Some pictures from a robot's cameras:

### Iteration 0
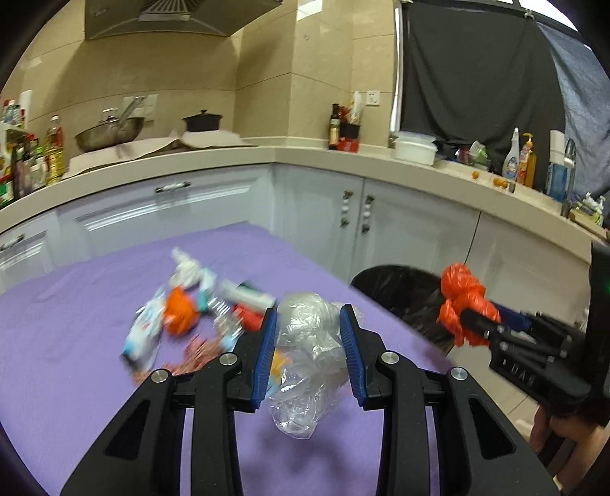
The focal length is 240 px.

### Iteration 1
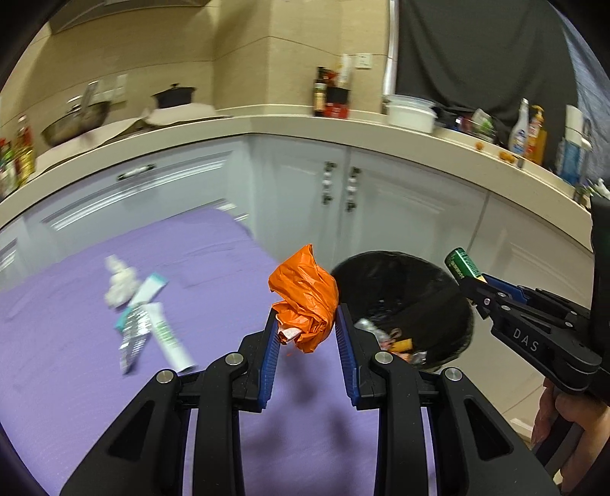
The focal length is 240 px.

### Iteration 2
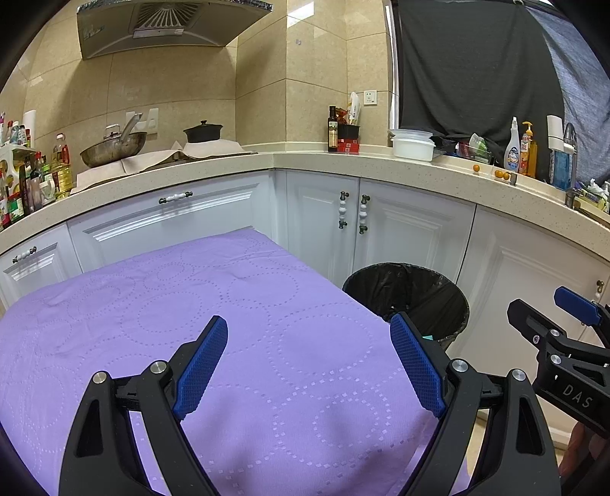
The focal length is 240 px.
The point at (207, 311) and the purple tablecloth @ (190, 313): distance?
They're about 1.0 inches apart.
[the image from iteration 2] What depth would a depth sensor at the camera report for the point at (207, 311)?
About 11.3 inches from the camera.
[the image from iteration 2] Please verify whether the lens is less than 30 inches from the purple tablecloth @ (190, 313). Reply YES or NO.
YES
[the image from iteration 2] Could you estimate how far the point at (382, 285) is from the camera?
Approximately 22.3 inches.
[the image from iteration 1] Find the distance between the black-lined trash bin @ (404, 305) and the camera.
About 18.8 inches.
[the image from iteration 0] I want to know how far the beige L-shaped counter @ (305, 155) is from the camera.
The beige L-shaped counter @ (305, 155) sits about 29.0 inches away.
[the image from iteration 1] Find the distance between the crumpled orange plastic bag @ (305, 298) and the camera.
The depth is 4.7 inches.
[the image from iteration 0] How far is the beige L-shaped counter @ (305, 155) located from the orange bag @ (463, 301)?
About 27.3 inches, straight-line.
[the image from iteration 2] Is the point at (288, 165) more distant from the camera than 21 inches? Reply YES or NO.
YES
